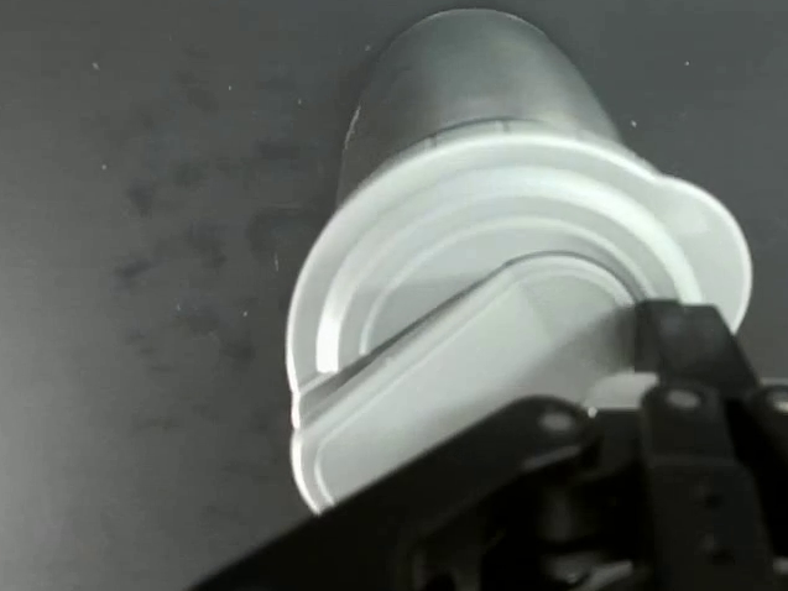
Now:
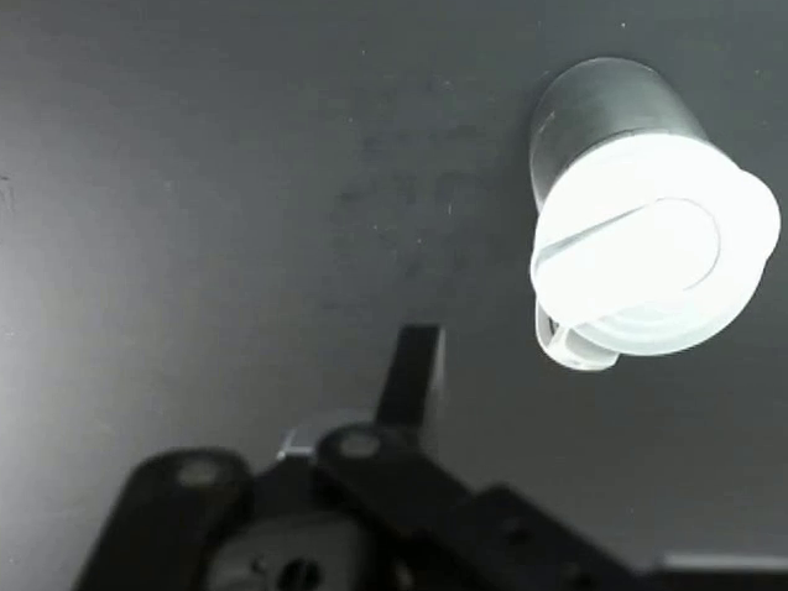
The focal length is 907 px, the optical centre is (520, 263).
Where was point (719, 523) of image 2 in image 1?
hidden
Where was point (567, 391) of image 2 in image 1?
hidden
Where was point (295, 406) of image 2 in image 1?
[131, 561]
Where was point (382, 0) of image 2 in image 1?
out of view
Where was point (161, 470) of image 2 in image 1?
on the gripper
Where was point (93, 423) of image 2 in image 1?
out of view
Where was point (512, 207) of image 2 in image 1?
hidden
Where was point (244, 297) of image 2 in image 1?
[19, 435]
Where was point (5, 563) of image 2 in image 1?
out of view
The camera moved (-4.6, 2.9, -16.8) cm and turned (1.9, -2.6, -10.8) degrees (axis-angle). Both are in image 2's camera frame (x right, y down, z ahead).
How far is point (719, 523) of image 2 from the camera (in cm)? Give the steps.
In image 1: hidden, so can't triangulate
Depth by eye ≈ 65.7 cm
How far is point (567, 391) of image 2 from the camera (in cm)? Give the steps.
In image 1: hidden, so can't triangulate
Depth by eye ≈ 62.6 cm
